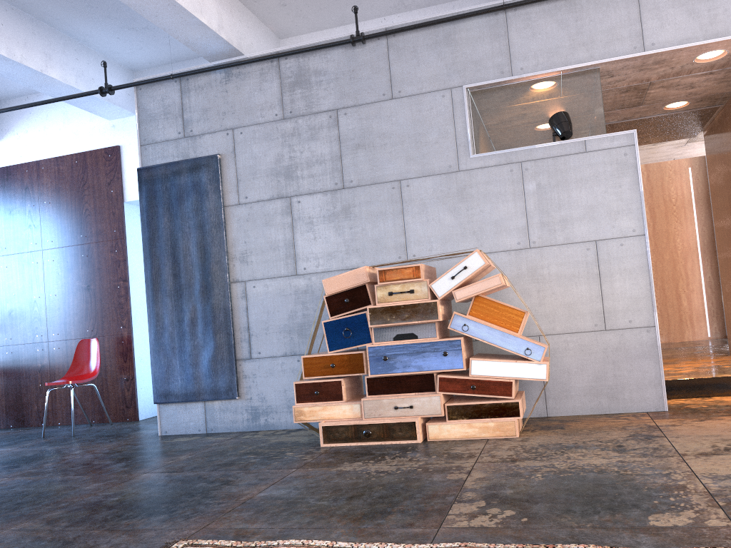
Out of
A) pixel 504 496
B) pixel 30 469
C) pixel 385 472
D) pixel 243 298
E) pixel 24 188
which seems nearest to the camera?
pixel 504 496

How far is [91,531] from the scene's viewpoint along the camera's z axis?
118 inches

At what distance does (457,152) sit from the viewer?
5.20m

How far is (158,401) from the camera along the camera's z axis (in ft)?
19.1

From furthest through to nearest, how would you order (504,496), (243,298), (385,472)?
1. (243,298)
2. (385,472)
3. (504,496)

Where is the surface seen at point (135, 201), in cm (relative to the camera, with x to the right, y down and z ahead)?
(-295, -99, 726)

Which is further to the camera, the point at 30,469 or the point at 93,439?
the point at 93,439

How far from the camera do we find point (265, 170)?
18.5ft

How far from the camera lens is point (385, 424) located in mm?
4448

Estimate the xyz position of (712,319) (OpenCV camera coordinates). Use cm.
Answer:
(463, 46, 914)

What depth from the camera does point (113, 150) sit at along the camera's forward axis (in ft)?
23.8

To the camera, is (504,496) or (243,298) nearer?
(504,496)

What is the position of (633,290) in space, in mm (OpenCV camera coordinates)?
(1834, 22, 4807)

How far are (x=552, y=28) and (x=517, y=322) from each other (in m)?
2.43

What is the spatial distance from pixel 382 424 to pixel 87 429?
4.00 m

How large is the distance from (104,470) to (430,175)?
131 inches

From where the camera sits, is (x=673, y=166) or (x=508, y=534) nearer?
(x=508, y=534)

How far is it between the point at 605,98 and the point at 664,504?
4.22 m

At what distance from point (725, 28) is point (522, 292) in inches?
96.5

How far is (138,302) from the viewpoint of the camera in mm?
7322

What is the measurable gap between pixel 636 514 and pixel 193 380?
4.23m

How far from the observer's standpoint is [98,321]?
725 centimetres

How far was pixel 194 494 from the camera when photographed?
138 inches
